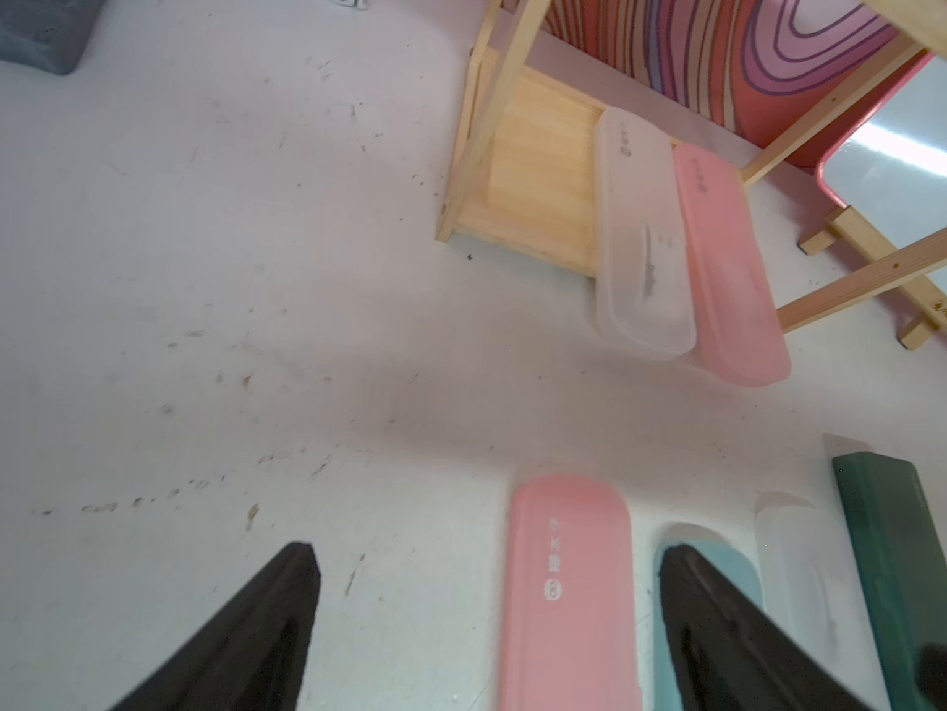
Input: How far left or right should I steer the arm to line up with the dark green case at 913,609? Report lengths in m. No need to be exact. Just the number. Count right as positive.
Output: +0.31
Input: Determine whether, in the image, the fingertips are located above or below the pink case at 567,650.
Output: Above
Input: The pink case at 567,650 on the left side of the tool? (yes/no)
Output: No
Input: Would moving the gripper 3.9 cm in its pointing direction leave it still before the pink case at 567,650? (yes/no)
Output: Yes
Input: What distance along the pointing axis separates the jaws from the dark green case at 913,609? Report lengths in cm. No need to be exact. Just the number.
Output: 12
